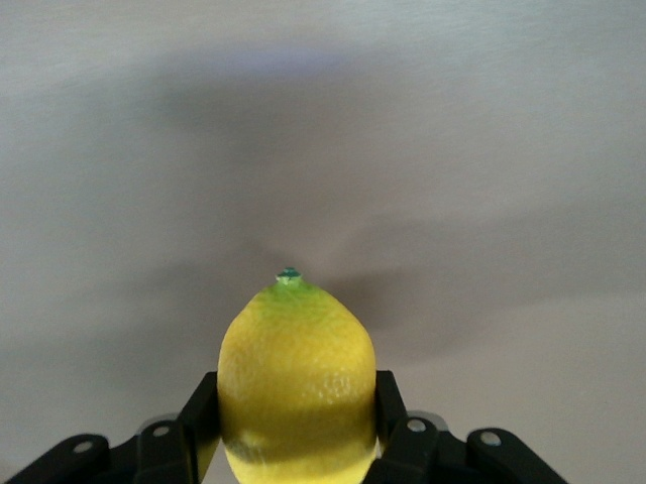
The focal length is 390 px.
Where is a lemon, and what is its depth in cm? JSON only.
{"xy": [297, 367], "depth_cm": 12.7}
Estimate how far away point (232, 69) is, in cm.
15.9
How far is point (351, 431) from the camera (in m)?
0.128
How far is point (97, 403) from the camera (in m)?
0.261
